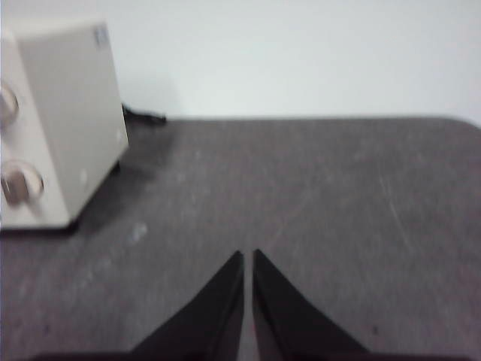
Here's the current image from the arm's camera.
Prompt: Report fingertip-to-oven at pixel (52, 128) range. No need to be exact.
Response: 252 mm

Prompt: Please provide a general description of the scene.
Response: A dark, mottled surface extends across most of the view and is largely empty, with a pale wall behind it. A white, box-like object with round knobs stands at the left, and something slender and black lies behind it. The dark tips of a gripper are visible in the foreground.

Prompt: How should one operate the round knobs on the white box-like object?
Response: Grip and turn them gently.

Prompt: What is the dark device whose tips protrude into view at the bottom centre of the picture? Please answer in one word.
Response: Gripper

